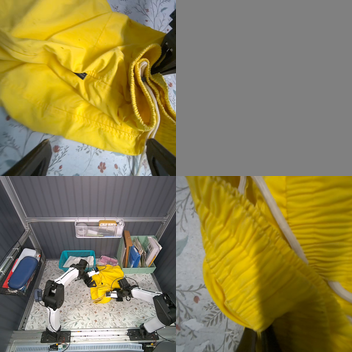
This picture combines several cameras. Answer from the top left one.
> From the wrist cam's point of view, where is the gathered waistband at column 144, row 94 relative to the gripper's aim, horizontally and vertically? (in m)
Depth aside, aligning with the gathered waistband at column 144, row 94 needs a move of 0.079 m right and 0.003 m up.
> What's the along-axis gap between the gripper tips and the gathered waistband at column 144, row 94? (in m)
Measured along the approach axis, the fingertips are short of the gathered waistband at column 144, row 94 by 0.082 m.
